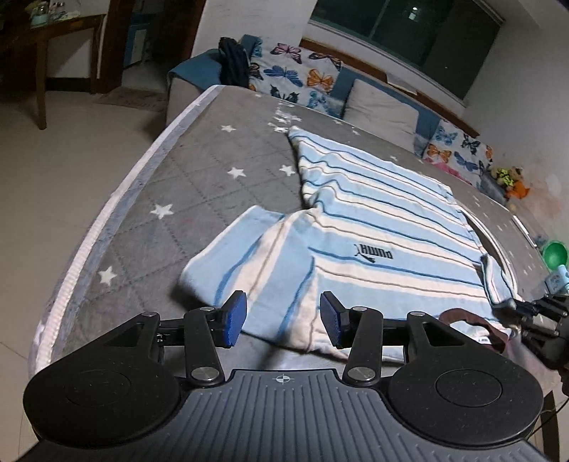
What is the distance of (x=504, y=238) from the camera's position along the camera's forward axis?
1.783 feet

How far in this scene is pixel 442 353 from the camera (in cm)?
6.3

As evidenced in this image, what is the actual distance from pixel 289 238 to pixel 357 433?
0.663 ft

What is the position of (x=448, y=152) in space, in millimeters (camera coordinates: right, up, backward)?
(1351, 664, -1805)

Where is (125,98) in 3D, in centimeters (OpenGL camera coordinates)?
(-133.1, 114.2, -173.1)

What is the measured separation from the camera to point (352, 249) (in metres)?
0.271

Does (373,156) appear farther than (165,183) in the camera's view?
Yes

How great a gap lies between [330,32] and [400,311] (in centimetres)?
251.9

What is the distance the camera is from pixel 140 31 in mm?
2014

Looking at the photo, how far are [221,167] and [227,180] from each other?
0.027 m

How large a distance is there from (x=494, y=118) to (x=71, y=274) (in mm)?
3129

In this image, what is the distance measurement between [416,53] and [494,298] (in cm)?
286.6

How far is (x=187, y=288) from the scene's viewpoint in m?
0.173

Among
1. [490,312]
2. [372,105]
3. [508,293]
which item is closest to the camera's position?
[490,312]

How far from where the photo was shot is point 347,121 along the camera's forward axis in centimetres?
170.3

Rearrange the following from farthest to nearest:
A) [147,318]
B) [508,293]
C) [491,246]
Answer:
[491,246]
[508,293]
[147,318]

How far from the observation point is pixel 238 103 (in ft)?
1.602

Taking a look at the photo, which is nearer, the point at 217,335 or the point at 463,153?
the point at 217,335

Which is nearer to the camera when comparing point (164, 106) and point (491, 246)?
point (491, 246)

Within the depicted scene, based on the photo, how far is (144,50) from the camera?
7.716 ft

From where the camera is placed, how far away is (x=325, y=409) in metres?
0.051

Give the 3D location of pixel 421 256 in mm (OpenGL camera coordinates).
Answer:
(183, -29, -318)

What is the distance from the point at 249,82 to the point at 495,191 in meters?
2.045
